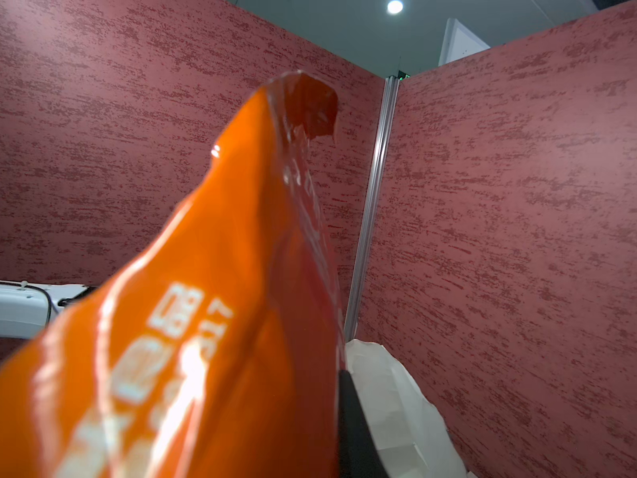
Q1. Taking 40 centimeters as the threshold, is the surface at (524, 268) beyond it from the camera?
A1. yes

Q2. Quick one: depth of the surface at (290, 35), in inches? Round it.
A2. around 28 inches

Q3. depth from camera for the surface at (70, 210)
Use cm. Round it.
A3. around 59 centimeters

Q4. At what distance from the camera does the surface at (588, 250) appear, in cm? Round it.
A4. around 46 centimeters

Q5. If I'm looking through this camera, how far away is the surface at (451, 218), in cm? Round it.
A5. around 70 centimeters

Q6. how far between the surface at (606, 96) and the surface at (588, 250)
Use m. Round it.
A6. around 0.25 meters

